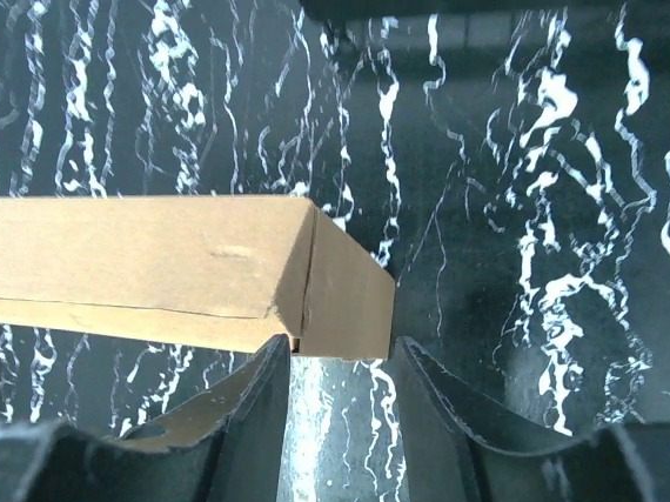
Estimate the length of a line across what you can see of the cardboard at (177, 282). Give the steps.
Physical size ~ 6.3 cm
Edge pixels: (173, 342), (183, 198)
Apparent size = sqrt((183 - 173)**2 + (342 - 198)**2) = 144 px
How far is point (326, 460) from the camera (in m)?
0.359
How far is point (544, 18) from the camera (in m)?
0.342
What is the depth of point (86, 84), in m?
0.460
